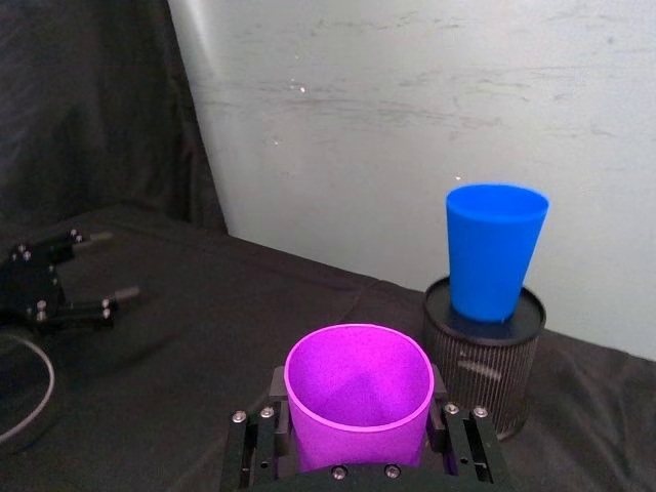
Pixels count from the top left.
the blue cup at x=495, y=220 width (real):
2.0 inches
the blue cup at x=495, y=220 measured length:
3.8 inches
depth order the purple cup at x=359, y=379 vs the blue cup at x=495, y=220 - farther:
The blue cup
